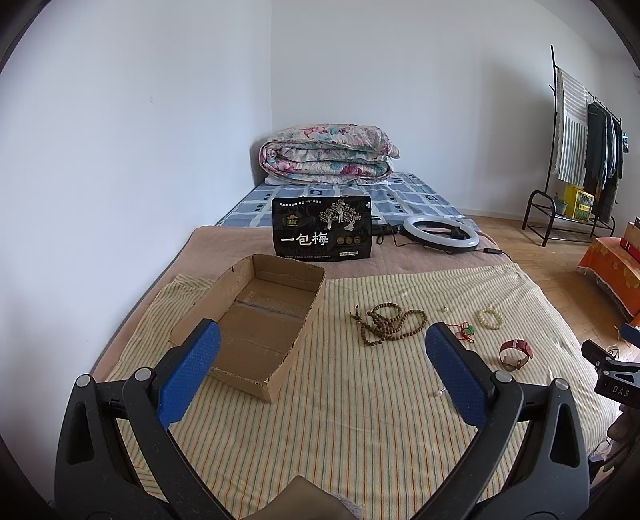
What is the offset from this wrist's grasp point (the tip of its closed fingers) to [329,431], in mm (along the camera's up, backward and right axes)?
(-188, -118, 11)

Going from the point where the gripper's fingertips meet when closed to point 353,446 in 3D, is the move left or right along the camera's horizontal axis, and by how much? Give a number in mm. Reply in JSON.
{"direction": "right", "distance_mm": 39}

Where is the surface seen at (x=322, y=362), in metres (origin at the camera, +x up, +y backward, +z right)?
(-0.165, -0.345, 0.002)

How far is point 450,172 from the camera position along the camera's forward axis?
168.7 cm

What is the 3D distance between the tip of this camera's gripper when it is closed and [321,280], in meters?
0.334

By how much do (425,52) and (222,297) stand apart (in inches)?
77.67

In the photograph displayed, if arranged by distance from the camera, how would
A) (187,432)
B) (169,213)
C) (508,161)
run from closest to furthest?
(187,432) → (169,213) → (508,161)

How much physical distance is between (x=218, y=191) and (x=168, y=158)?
1.119 feet

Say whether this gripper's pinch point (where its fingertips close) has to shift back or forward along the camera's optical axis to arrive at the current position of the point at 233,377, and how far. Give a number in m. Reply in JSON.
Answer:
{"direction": "forward", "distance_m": 0.126}

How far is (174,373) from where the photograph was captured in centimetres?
6.8

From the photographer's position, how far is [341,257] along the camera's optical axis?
0.599 metres

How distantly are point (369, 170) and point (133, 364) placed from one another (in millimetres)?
1302

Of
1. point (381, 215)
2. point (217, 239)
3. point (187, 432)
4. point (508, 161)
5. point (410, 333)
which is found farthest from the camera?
point (508, 161)

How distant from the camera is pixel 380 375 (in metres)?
0.320

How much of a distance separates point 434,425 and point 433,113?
1882 millimetres

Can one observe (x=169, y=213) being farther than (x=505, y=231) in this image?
No

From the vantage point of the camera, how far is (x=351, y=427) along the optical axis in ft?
0.823

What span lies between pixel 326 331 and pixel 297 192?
0.890 metres

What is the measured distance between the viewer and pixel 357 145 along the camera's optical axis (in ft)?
3.853

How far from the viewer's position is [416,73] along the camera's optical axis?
1.330 m

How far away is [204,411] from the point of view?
258mm

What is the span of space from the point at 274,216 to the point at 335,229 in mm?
147

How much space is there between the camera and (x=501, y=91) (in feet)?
4.197

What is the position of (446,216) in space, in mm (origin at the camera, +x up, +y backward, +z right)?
(150, -929, 522)

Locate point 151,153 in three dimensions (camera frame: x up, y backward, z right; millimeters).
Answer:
(240, -461, -414)

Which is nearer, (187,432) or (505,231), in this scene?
(187,432)

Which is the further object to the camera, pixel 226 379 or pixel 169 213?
pixel 169 213
